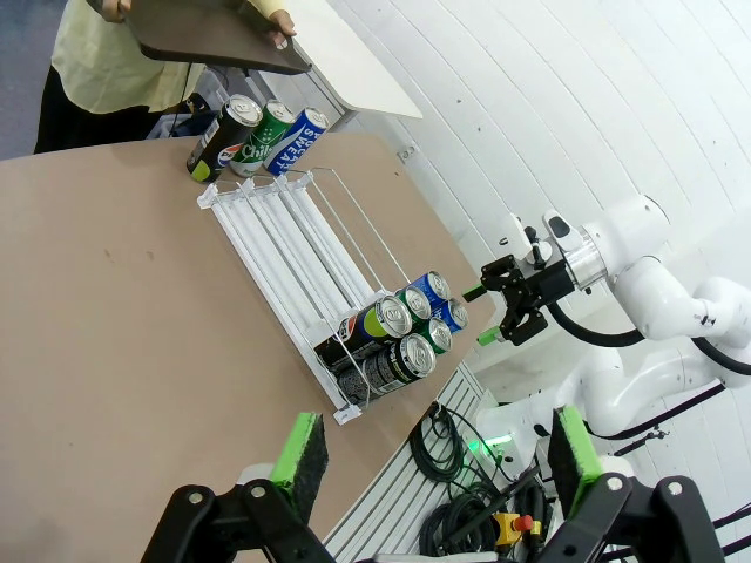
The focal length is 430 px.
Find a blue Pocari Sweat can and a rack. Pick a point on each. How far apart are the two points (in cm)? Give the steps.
Blue Pocari Sweat can: pixel (431, 282), depth ≈ 62.6 cm
Rack: pixel (317, 278), depth ≈ 66.0 cm
Offset across the image ≈ 17.3 cm
Depth offset = 66.0 - 62.6 = 3.4 cm
Distance = √(offset across the image² + depth offset²) = √(17.3² + 3.4²) = 17.6 cm
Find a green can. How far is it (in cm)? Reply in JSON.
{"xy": [277, 120], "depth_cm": 56.7}
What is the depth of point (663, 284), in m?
0.51
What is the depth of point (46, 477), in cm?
27.1
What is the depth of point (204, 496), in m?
0.09
